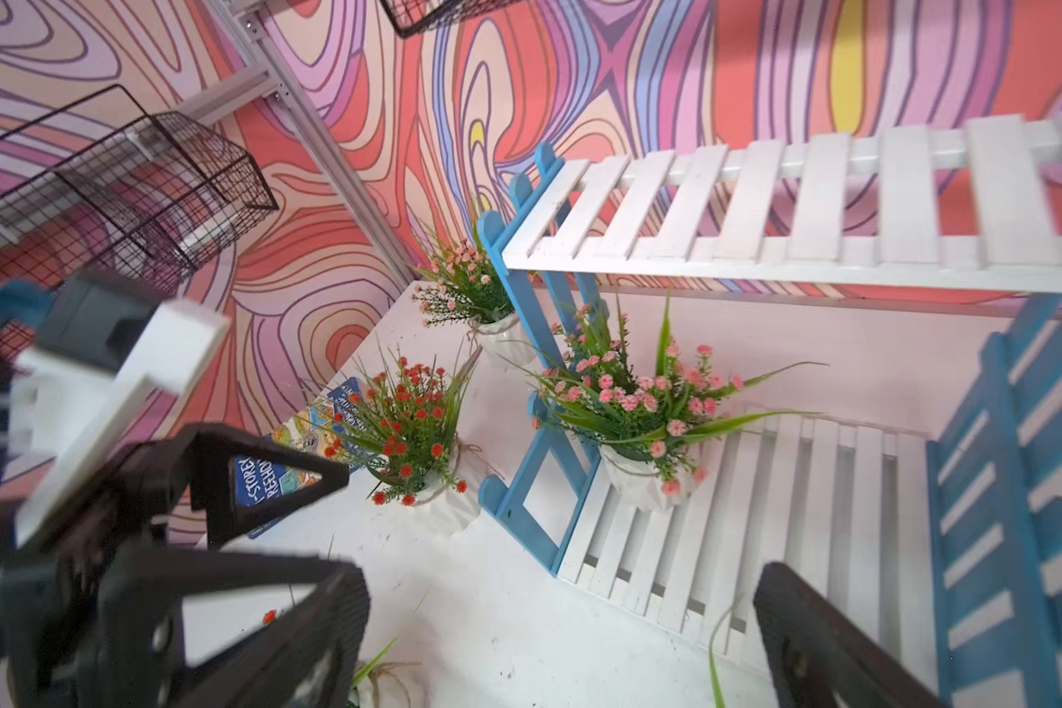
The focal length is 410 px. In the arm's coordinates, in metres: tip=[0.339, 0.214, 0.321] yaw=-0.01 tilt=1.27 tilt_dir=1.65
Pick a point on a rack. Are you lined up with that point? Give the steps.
Rack: pixel (954, 503)
Where the gripper would land, going straight down: below the picture
Gap right in the picture ≈ 0.223 m
Gap up in the picture ≈ 0.111 m
Picture right, in the arm's axes = (cos(yaw), sin(yaw)) = (cos(-0.01), sin(-0.01)) = (1.000, -0.010)
Picture up, in the arm's axes = (-sin(yaw), cos(yaw)) = (0.010, 1.000)
Move = gap right · picture right + gap up · picture up = 0.223 · (1.000, -0.010) + 0.111 · (0.010, 1.000) = (0.224, 0.109) m
Goal = tip + move = (0.339, 0.214) + (0.224, 0.109) = (0.563, 0.323) m
Length of the move = √(0.224² + 0.109²) = 0.249 m
Lined up (within 0.02 m)? 0.249 ≥ 0.02, so no
